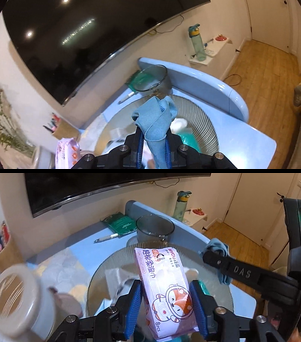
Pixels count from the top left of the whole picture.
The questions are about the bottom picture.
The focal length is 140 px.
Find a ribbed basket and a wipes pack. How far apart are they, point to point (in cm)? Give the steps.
Ribbed basket: at (120, 262), depth: about 28.6 cm
Wipes pack: at (165, 292), depth: about 10.6 cm
Difference in the image plane: about 9.4 cm
Depth difference = 28.6 - 10.6 = 18.0 cm
Straight-line distance = sqrt(difference in the image plane^2 + depth difference^2) = sqrt(9.4^2 + 18.0^2) = 20.3 cm
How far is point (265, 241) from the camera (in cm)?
200.3
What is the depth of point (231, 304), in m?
0.231
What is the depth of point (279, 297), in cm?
7.3
